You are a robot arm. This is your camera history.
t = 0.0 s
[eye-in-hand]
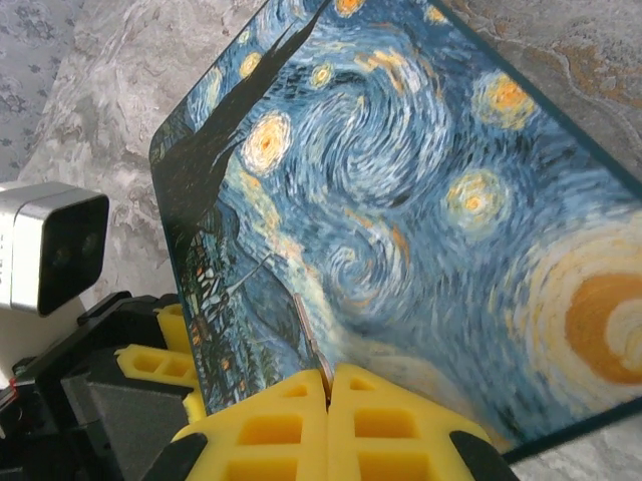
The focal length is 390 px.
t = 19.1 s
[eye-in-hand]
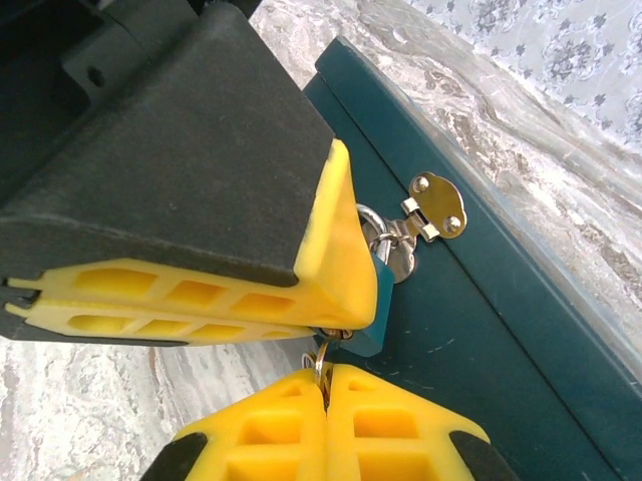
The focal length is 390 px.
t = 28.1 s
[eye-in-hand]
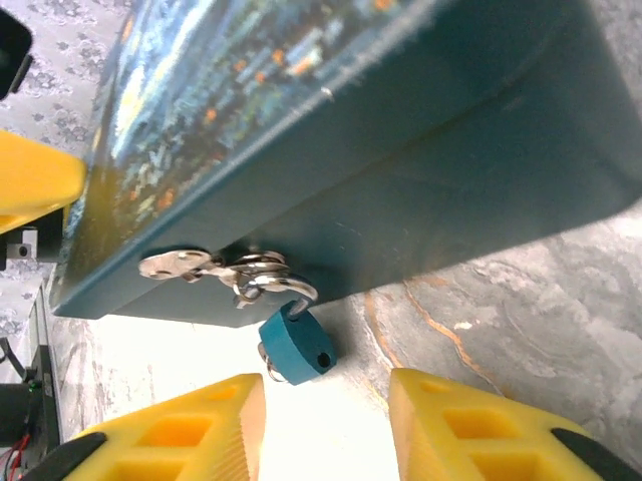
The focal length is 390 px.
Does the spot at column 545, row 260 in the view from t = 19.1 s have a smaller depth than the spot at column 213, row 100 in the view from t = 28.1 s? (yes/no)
No
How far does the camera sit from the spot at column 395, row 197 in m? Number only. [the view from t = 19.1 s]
0.124
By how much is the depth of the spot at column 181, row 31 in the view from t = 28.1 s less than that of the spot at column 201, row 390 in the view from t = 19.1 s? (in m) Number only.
0.088
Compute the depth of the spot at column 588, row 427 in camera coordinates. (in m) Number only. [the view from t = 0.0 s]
0.070
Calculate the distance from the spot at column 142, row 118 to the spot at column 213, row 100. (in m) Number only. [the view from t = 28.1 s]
0.045
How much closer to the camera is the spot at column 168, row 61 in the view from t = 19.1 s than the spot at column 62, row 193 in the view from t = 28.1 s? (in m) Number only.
0.083
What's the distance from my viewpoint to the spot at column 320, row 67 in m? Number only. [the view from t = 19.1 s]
0.151
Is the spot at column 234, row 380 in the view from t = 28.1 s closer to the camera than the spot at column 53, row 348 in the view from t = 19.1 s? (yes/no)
Yes
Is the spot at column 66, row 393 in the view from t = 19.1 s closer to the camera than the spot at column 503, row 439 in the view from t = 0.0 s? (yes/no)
No
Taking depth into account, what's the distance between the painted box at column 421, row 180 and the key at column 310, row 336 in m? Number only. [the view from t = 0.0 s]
0.051
